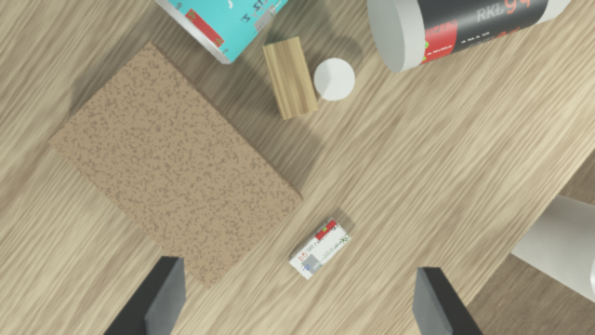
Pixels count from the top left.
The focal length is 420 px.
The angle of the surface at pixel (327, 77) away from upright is 90 degrees.
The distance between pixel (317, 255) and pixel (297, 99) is 5.4in.
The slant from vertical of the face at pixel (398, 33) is 1 degree.
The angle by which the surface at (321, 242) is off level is 0 degrees.
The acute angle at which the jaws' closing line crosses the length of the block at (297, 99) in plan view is 72 degrees.
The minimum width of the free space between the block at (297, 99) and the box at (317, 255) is 3.7in.
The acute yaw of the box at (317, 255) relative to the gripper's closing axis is 46 degrees.
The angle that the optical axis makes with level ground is 80 degrees.
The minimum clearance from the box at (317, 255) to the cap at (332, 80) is 4.0in.
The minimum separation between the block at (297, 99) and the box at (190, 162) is 1.2in.
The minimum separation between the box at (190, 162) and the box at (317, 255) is 1.4in.
